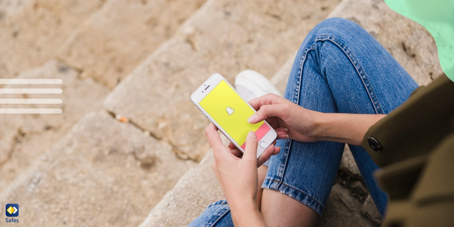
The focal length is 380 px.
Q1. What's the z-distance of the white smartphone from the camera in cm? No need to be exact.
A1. 60

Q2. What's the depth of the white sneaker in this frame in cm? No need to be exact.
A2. 78

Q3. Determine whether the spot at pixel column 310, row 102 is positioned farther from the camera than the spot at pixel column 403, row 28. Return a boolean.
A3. False

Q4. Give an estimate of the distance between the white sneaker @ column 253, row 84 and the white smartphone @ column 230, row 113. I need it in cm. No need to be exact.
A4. 20

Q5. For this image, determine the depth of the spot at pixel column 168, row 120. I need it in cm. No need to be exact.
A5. 96

